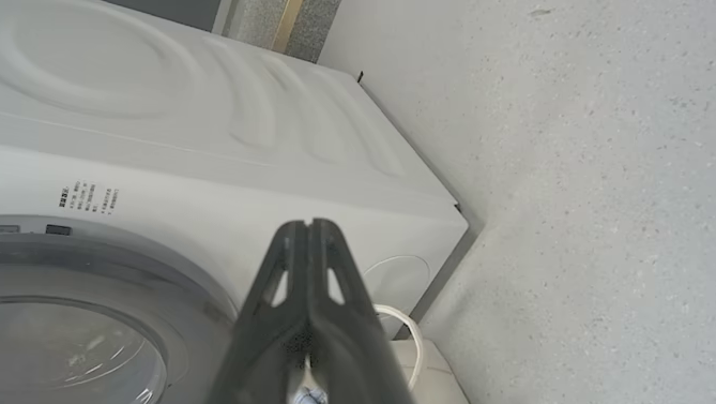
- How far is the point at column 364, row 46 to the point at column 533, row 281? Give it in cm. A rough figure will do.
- 57 cm.
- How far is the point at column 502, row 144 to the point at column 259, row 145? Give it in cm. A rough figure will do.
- 29 cm.
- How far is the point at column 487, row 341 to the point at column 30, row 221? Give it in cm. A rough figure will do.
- 50 cm.
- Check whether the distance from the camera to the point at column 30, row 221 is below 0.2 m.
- No.
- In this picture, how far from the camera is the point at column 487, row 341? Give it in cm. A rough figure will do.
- 63 cm.
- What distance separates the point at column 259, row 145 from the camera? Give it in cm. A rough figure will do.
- 56 cm.
